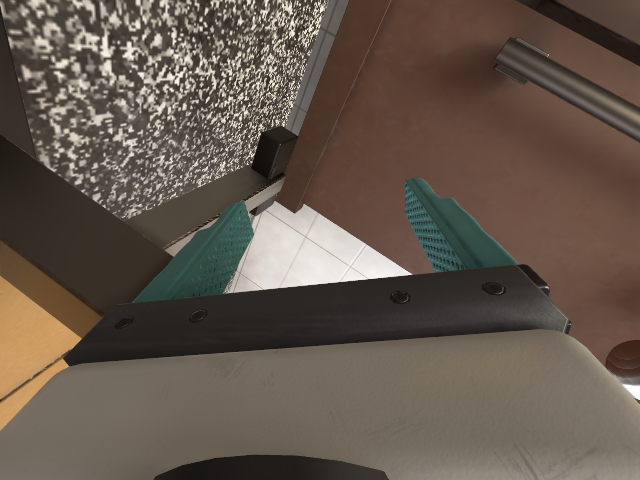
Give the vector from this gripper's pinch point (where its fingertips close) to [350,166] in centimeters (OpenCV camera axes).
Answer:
(7.7, -17.3, 57.6)

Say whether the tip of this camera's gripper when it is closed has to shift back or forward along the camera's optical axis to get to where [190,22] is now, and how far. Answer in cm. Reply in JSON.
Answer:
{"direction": "forward", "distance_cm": 10.0}

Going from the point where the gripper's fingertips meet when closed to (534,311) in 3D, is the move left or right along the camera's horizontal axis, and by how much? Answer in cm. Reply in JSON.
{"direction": "right", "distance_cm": 4.0}

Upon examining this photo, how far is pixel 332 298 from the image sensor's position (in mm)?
71

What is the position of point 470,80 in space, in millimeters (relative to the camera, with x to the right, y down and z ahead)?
(298, -316, 575)

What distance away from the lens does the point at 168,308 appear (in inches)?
3.10

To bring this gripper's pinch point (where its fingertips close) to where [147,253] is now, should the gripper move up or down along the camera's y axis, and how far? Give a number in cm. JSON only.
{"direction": "down", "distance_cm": 2.6}

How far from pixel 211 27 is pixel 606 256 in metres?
0.839

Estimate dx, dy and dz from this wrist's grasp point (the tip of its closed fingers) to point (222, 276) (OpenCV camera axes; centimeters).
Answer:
(-5.1, 3.8, -4.3)

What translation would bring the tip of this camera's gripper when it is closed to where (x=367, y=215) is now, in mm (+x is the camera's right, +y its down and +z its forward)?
(129, -48, 625)

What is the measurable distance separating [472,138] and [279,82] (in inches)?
16.46

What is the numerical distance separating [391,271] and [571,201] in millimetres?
526

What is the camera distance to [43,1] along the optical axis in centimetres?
18.7

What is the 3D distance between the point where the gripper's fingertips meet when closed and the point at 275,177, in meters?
0.094

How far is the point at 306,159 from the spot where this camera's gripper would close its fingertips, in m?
0.634

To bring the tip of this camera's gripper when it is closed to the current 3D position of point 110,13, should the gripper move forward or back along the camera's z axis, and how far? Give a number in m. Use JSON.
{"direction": "forward", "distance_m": 0.038}

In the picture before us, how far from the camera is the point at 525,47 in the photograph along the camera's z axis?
0.449 metres

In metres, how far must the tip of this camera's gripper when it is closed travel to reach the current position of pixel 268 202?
0.118

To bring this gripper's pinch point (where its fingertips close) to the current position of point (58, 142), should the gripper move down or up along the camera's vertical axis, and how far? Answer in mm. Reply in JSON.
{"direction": "up", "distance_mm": 62}

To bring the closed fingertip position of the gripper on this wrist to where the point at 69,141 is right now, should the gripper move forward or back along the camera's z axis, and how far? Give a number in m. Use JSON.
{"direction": "forward", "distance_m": 0.066}
